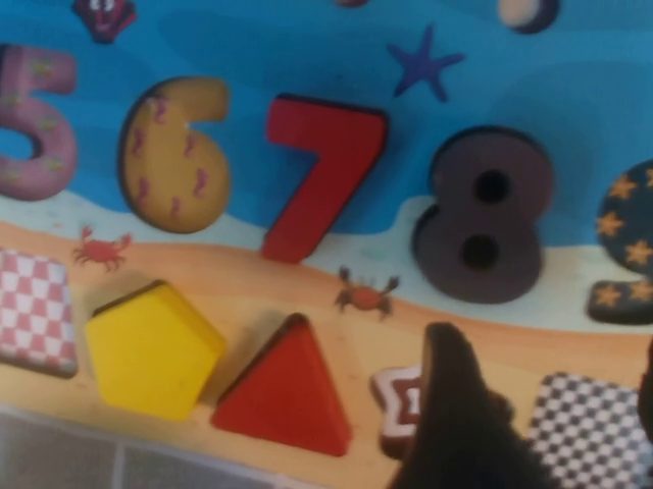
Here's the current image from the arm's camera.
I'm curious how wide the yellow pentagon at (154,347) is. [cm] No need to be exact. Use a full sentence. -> Edge to edge, the yellow pentagon at (154,347) spans 3 cm.
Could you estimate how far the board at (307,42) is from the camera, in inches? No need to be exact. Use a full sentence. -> In camera coordinates, the board at (307,42) has a depth of 6 in.
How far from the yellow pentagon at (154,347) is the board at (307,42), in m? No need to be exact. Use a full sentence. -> From the board at (307,42) to the yellow pentagon at (154,347) it is 0.09 m.
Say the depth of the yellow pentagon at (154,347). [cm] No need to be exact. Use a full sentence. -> Relative to the camera, the yellow pentagon at (154,347) sits at a depth of 16 cm.
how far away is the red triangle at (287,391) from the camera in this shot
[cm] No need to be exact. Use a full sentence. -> The range from the camera to the red triangle at (287,391) is 16 cm.
